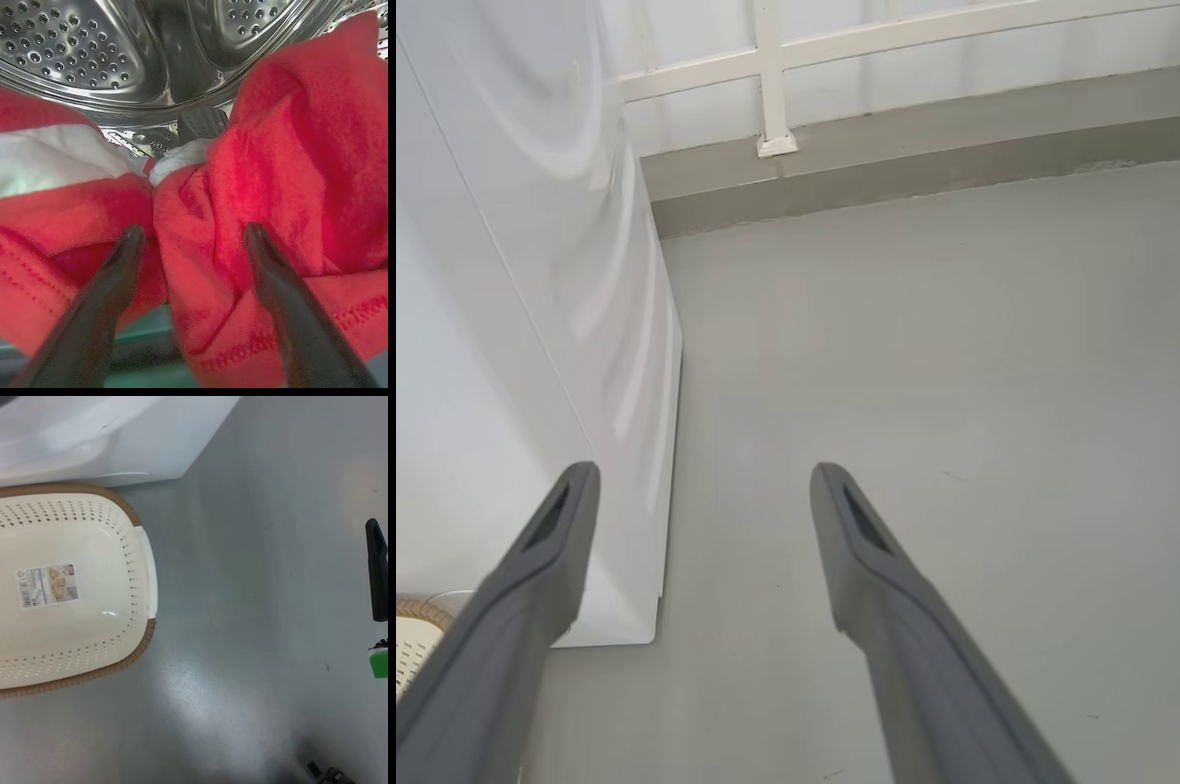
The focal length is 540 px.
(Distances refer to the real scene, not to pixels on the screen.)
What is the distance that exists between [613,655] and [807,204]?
2.478ft

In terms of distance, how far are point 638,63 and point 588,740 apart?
0.93 m

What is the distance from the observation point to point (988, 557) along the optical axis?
0.47 metres

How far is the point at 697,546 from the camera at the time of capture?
1.617 feet

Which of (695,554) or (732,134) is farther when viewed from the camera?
(732,134)

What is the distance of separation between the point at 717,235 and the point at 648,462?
568 mm

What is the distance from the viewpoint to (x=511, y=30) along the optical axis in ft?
0.82

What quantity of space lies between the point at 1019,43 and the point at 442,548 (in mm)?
1174

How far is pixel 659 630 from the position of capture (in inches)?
17.16

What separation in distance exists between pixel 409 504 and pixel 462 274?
0.15 meters

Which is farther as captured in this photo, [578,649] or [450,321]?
[578,649]

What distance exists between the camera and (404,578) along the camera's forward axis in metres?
0.31

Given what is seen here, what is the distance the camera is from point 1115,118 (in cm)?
90.7

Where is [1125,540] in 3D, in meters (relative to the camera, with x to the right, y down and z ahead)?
(0.264, 0.118, 0.474)

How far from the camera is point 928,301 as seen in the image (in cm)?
72.3

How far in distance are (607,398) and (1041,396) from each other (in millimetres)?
444

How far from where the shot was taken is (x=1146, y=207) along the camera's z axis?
0.82m

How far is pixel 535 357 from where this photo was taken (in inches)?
9.73

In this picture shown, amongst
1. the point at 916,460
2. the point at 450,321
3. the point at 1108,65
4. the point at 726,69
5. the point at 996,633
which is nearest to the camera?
the point at 450,321

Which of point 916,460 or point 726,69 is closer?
point 916,460

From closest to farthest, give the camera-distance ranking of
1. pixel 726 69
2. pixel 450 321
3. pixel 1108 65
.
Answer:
pixel 450 321 < pixel 726 69 < pixel 1108 65

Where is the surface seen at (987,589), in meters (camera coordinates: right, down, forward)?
(0.153, 0.155, 0.451)

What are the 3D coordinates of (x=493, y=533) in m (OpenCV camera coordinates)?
(-0.170, 0.083, 0.284)
